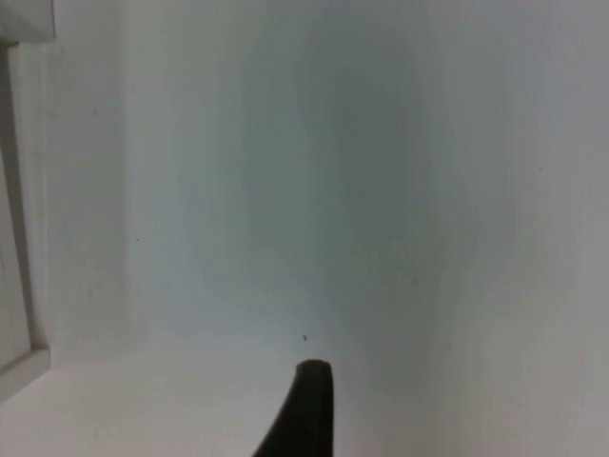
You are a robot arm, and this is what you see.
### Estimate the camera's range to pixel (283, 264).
29.5 cm

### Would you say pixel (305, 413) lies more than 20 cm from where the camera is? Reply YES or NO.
NO

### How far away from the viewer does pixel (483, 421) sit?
29.1 cm

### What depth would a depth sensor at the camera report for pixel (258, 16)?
29.7 cm

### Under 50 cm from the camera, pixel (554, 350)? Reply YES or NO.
YES

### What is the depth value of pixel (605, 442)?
28.9 cm

